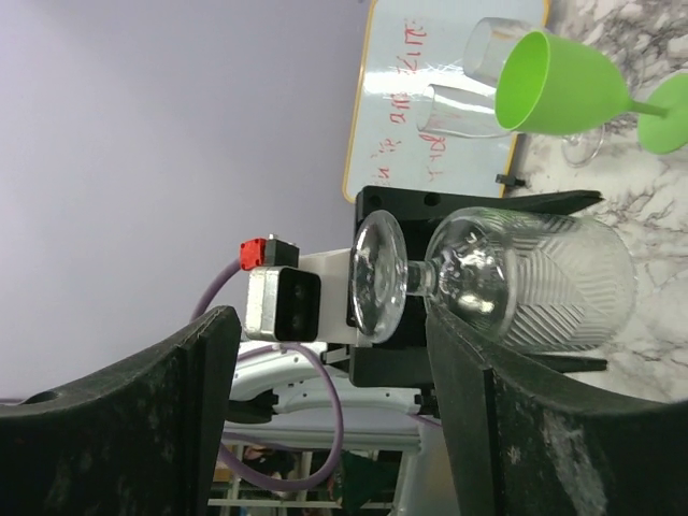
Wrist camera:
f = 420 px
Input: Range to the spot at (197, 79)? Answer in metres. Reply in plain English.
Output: The spot at (197, 79) sits about 0.740 m away.
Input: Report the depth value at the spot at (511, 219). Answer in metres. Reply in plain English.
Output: I'd say 0.176 m.
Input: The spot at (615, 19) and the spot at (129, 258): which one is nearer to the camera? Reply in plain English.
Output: Closer: the spot at (615, 19)
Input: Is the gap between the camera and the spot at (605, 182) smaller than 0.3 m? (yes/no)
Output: No
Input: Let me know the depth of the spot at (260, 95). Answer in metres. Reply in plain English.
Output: That's 0.762 m.
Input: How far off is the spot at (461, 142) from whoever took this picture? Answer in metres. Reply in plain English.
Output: Roughly 0.668 m from the viewpoint.
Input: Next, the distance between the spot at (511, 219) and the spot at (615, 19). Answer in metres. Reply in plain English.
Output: My estimate is 0.480 m.
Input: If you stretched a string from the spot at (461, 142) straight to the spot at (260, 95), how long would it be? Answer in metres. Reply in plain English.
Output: Just about 0.369 m.
